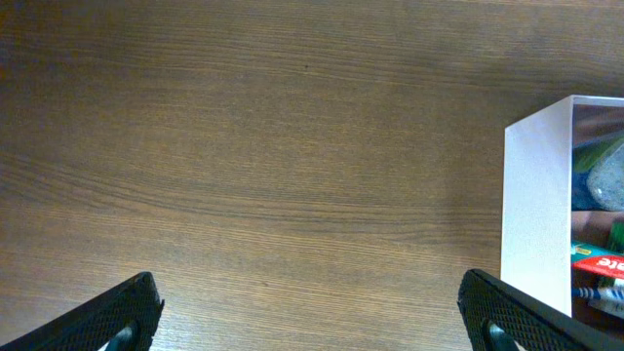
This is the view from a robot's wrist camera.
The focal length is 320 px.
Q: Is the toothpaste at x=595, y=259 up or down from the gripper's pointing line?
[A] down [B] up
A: [A]
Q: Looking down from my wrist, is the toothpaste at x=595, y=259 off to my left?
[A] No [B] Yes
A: [A]
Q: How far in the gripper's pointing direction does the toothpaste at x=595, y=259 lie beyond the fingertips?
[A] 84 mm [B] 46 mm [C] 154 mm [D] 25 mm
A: [C]
